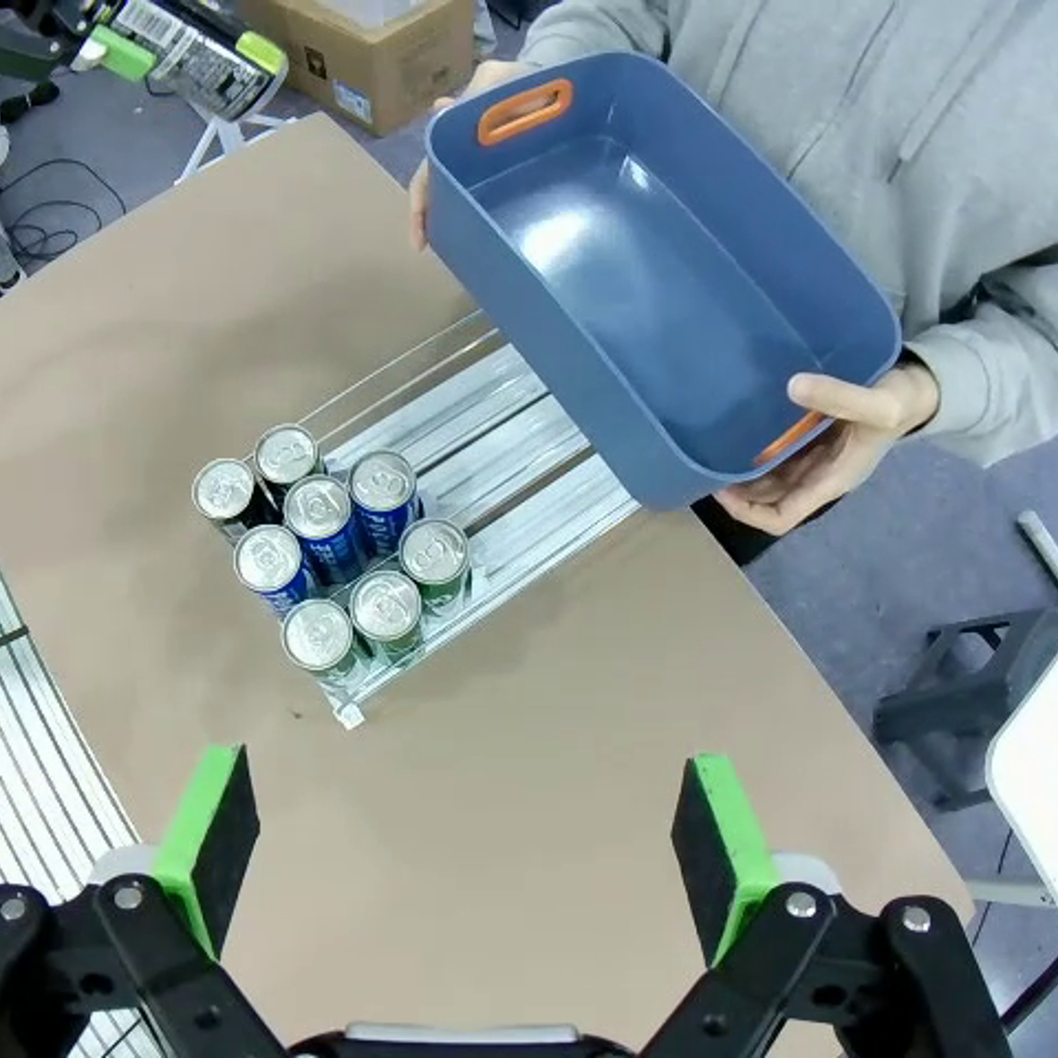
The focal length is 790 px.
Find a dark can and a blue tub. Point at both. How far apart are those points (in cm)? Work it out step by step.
Dark can: at (382, 479), depth: about 59.7 cm
Blue tub: at (638, 252), depth: about 54.8 cm
Difference in the image plane: about 25.3 cm
Depth difference = 59.7 - 54.8 = 4.9 cm
Distance = sqrt(difference in the image plane^2 + depth difference^2) = sqrt(25.3^2 + 4.9^2) = 25.8 cm
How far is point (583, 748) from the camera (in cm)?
67.1
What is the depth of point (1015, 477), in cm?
172.1
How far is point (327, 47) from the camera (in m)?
1.773
